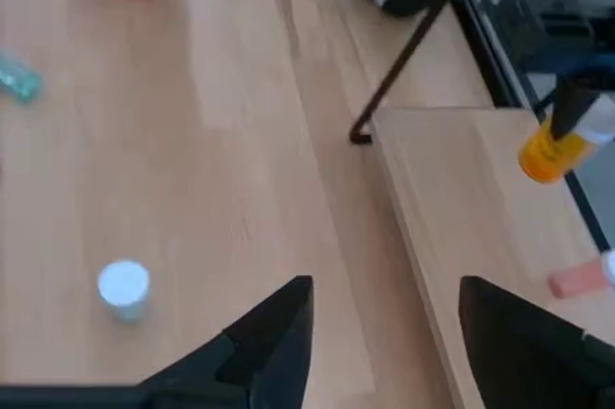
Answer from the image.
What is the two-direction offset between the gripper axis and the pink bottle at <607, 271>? It's 19.0 centimeters right and 9.2 centimeters down in the gripper's frame.
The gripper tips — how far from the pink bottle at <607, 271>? Estimated at 29.2 centimeters.
